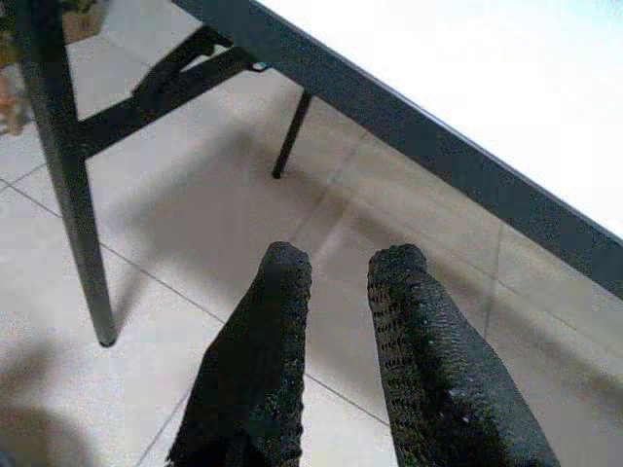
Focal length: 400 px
**Question:** Can you see whether the point at (107, 394) or the point at (418, 303) is farther from the camera? Answer in a sentence.
**Answer:** That's the point at (107, 394).

**Question:** Can you see whether the point at (56, 22) or the point at (390, 324) is farther from the camera? Answer in a sentence.
**Answer:** That's the point at (56, 22).

**Question:** Can you see whether the point at (20, 205) or the point at (50, 17) is farther from the camera? Answer in a sentence.
**Answer:** That's the point at (20, 205).

**Question:** In this picture, how far from the camera is the point at (62, 125)? Answer in a sentence.
**Answer:** It's about 33.9 cm away.

